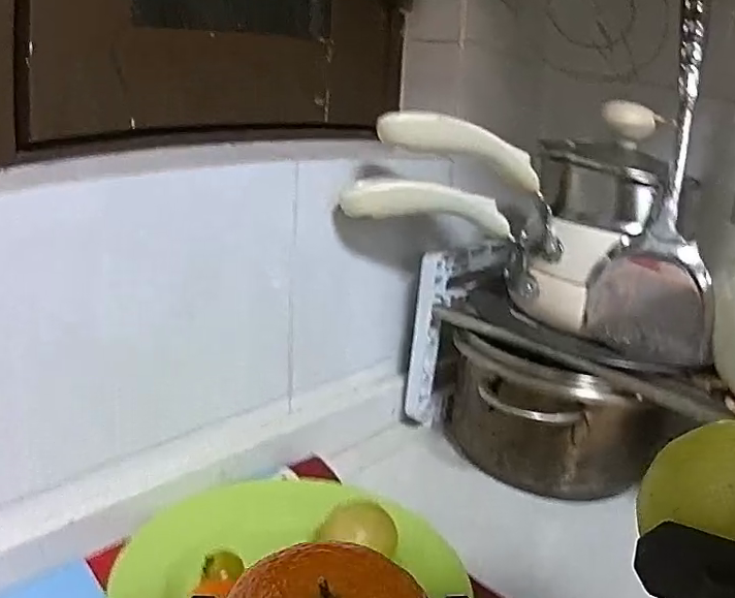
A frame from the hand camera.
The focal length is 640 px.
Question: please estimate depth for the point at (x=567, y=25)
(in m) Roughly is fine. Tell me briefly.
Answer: The camera sees the point at (x=567, y=25) at a depth of 0.53 m.

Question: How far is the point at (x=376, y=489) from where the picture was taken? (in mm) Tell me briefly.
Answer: The point at (x=376, y=489) appears at a camera distance of 490 mm.

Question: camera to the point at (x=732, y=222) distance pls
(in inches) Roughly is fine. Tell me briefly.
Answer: The distance from the camera to the point at (x=732, y=222) is 22 in.

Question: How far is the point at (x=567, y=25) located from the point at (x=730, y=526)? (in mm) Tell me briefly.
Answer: The distance separating the point at (x=567, y=25) and the point at (x=730, y=526) is roughly 519 mm.

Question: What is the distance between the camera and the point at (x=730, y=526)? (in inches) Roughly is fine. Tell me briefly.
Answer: Measured from the camera, the point at (x=730, y=526) is 5 in away.

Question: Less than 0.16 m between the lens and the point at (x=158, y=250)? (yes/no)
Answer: No.

